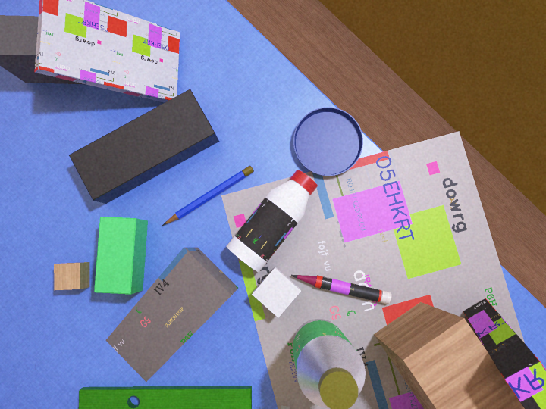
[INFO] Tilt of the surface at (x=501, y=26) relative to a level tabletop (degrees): 90
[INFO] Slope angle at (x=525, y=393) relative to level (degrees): 14
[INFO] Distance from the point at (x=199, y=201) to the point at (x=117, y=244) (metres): 0.102
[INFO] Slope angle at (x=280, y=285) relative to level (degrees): 0
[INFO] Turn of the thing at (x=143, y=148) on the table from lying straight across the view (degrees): 29
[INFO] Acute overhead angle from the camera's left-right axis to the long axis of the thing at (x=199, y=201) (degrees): 33
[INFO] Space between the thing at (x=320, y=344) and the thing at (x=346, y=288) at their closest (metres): 0.033
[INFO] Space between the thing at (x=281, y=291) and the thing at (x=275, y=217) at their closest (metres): 0.010
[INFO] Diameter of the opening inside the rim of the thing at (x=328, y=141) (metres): 0.078
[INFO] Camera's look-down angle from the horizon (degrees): 85
